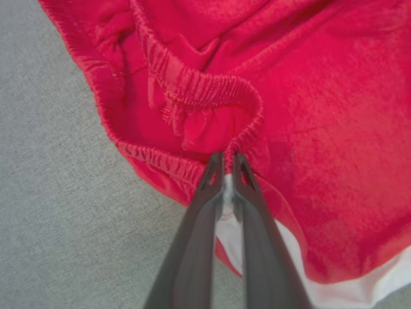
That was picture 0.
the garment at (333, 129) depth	11.4 centimeters
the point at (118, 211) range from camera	14.5 centimeters
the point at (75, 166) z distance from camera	15.0 centimeters
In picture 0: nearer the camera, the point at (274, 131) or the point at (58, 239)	the point at (274, 131)
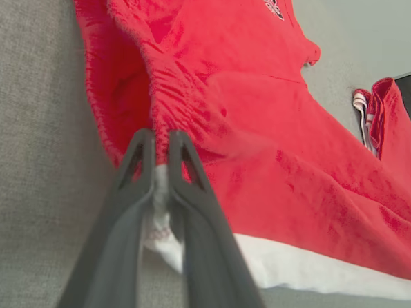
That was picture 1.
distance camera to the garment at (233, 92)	22.8 centimeters
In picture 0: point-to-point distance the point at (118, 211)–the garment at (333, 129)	14.5 centimeters
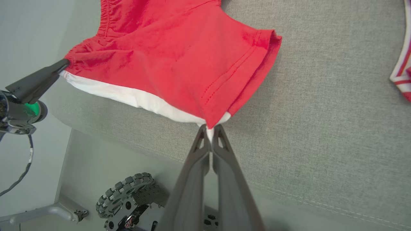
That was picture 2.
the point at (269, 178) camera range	19.0 centimeters
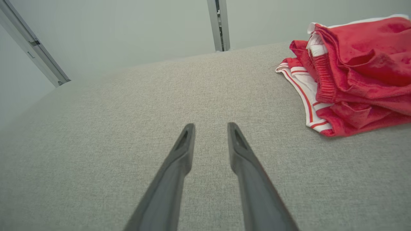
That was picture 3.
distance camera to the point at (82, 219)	18.9 centimeters
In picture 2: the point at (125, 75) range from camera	23.0 centimeters
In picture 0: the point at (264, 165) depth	12.3 centimeters
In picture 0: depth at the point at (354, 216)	11.5 centimeters
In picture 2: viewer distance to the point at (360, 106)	15.7 centimeters
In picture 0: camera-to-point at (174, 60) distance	11.9 centimeters
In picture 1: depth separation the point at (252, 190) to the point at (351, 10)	82.0 centimeters
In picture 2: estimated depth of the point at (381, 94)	15.1 centimeters
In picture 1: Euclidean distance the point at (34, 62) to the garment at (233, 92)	12.8 centimeters
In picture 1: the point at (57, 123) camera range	15.5 centimeters
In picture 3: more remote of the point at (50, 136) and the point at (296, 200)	the point at (50, 136)
